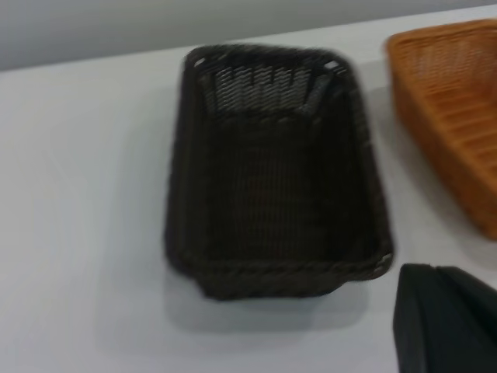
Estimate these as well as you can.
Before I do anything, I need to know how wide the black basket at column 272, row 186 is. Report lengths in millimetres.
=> 202
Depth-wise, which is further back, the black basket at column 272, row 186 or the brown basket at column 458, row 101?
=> brown basket
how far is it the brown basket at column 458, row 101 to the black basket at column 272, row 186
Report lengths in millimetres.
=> 315
